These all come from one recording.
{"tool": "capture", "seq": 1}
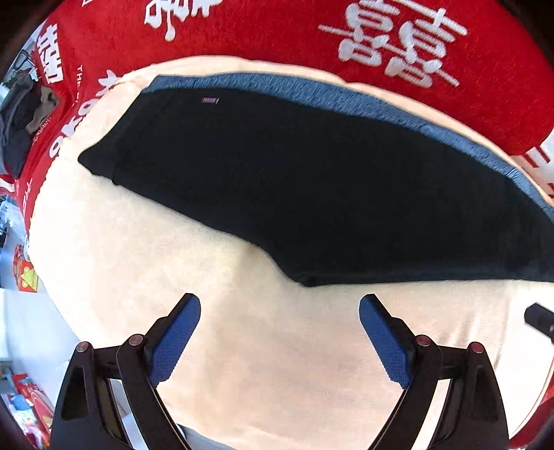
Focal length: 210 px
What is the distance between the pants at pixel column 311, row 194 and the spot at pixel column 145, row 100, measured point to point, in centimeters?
Somewhere around 25.2 cm.
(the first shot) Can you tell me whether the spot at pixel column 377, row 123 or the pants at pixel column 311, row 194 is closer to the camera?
Closer: the pants at pixel column 311, row 194
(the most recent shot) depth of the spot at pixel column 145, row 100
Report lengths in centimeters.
Around 19.8 cm.
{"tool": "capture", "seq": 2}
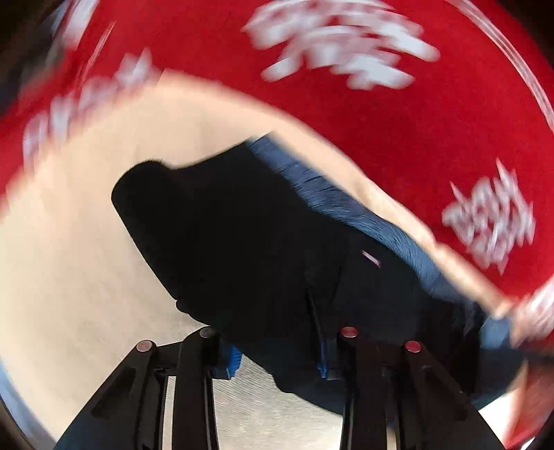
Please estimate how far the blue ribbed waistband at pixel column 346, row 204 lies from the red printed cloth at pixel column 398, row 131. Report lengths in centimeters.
About 15.5 cm.
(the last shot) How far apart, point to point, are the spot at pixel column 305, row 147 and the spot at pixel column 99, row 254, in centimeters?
Looks like 27.0 cm.
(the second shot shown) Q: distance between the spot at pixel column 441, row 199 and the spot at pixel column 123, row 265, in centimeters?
I'd say 40.6 cm.
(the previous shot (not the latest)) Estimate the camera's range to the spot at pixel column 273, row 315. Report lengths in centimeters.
About 15.2 cm.
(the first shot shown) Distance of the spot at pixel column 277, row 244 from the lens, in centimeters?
It's about 15.0 cm away.
